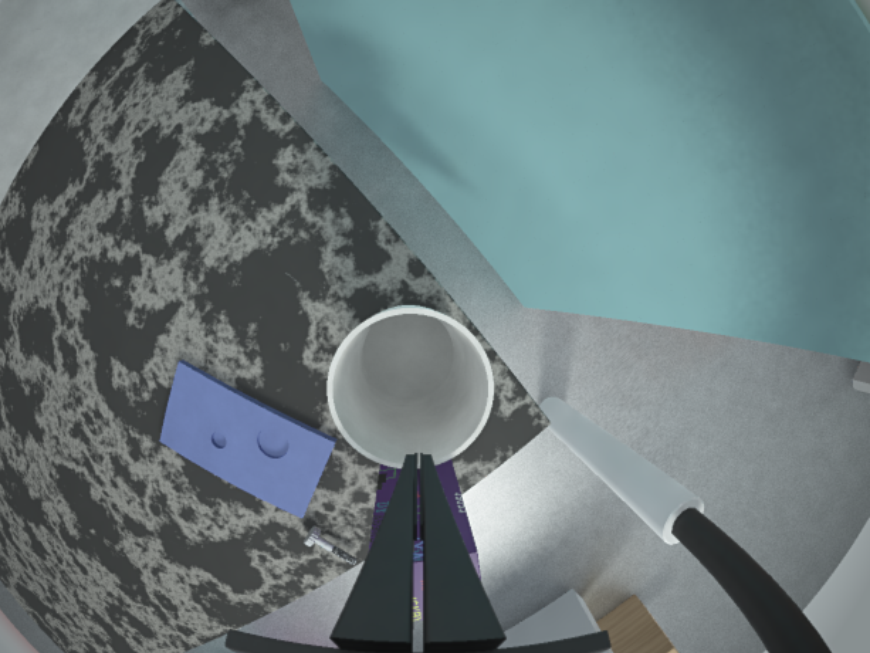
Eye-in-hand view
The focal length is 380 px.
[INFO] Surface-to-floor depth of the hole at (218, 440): 0.3 in
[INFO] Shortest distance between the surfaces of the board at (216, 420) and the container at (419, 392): 3.1 in
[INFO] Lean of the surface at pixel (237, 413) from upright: 90°
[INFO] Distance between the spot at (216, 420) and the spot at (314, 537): 7.4 in
